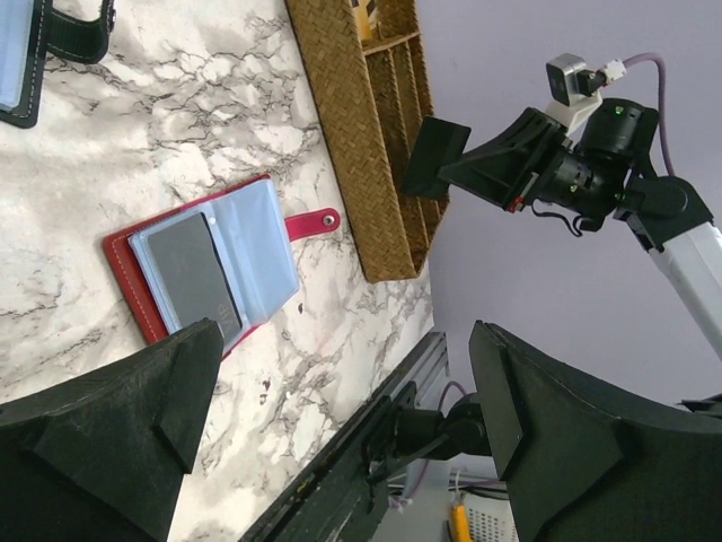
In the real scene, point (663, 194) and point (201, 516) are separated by 0.504 meters, point to point.
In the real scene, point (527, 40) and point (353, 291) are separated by 0.536 meters, point to point.
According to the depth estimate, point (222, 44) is 0.318 meters from the camera.
